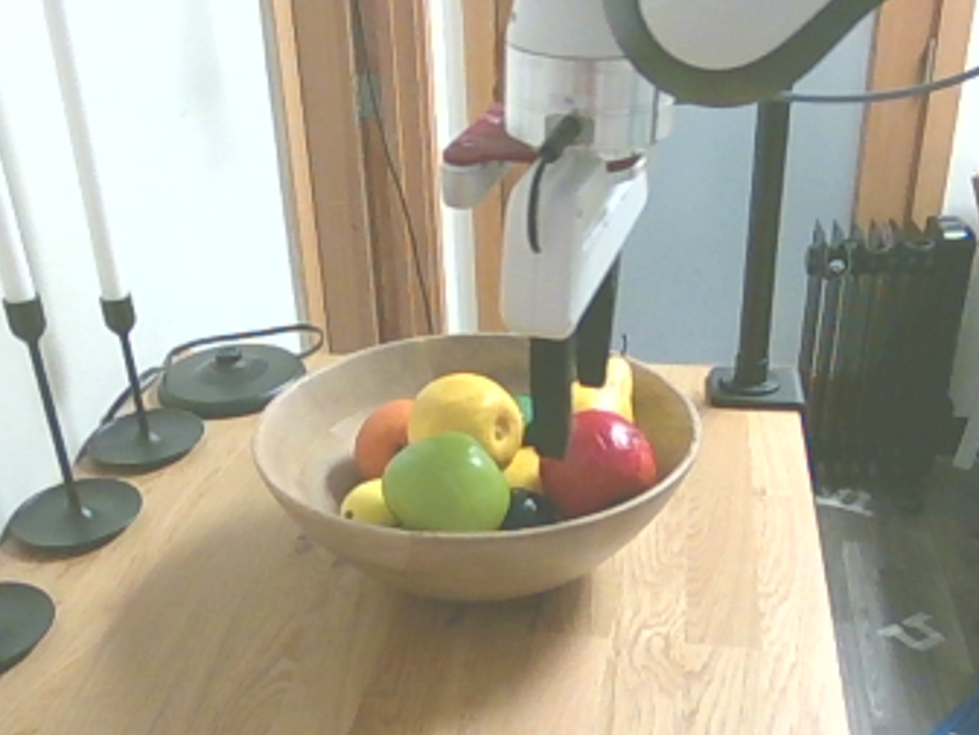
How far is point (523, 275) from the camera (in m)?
0.562
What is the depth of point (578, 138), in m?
0.573
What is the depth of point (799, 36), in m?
0.435
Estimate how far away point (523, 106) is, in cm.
58.4
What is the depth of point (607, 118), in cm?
56.8
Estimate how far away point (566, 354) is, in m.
0.621
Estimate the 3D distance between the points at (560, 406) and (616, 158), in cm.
13.7
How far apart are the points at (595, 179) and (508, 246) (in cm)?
5.9
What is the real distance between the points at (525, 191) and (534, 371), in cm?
11.7
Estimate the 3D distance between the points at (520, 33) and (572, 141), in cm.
6.0
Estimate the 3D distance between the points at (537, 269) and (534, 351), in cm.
7.7
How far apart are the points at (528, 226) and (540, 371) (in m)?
0.111
